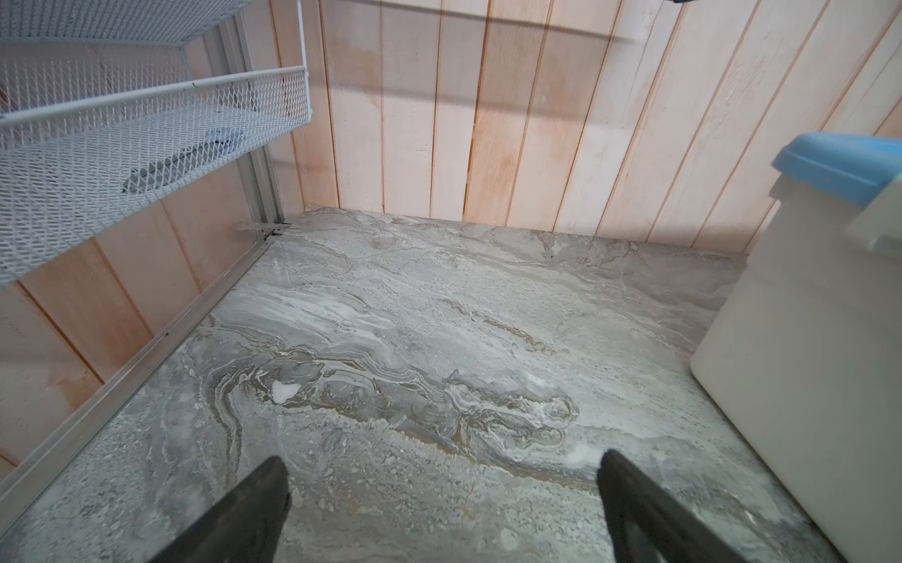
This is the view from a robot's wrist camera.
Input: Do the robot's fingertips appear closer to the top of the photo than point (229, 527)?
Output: yes
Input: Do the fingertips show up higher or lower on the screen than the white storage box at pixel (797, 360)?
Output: lower
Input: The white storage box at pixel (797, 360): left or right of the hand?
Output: right
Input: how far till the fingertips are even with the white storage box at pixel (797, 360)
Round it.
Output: 10 centimeters
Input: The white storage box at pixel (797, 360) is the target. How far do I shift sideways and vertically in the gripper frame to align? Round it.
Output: right 24 centimeters, down 4 centimeters
